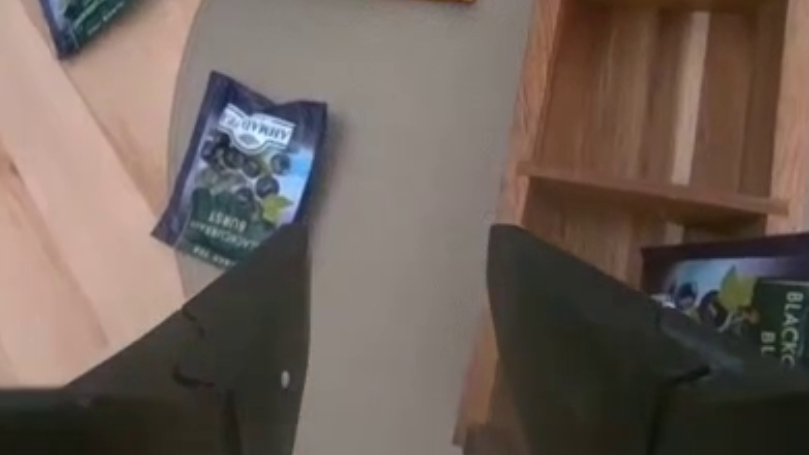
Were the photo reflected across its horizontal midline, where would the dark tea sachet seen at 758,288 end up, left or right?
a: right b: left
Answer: a
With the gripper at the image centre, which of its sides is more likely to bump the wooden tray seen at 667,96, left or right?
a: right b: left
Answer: a
